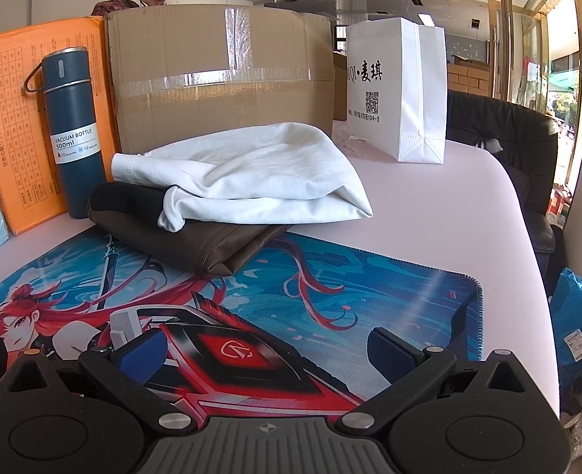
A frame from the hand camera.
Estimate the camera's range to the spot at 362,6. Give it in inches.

~178.4 in

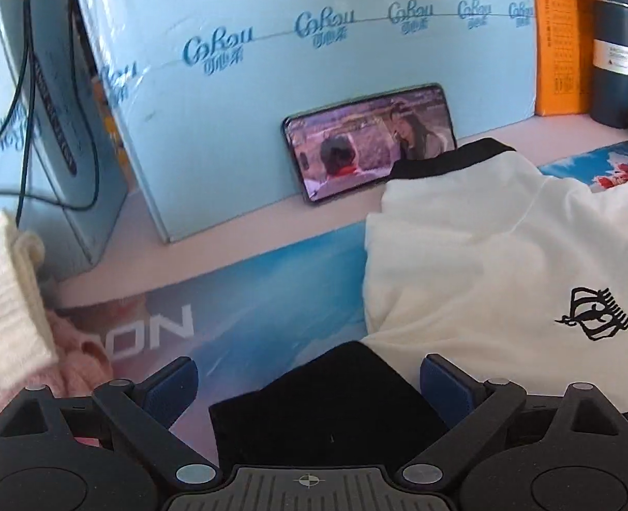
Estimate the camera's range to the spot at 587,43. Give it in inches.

~15.5 in

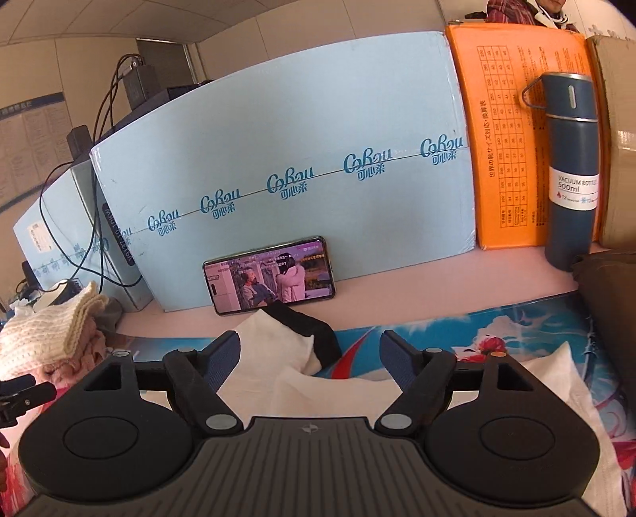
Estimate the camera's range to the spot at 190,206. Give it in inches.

~13.6 in

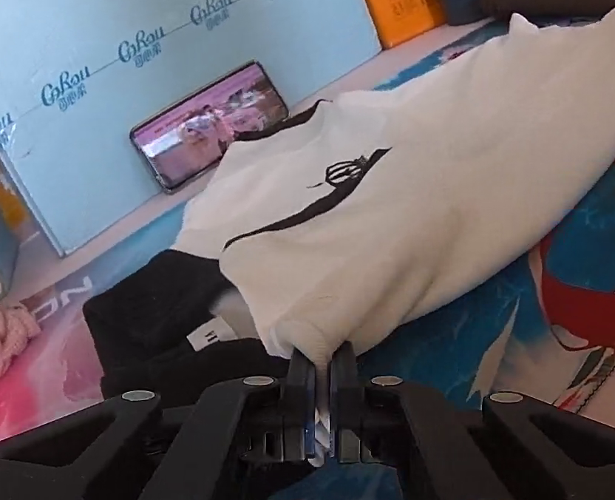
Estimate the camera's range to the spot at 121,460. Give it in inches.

~3.0 in

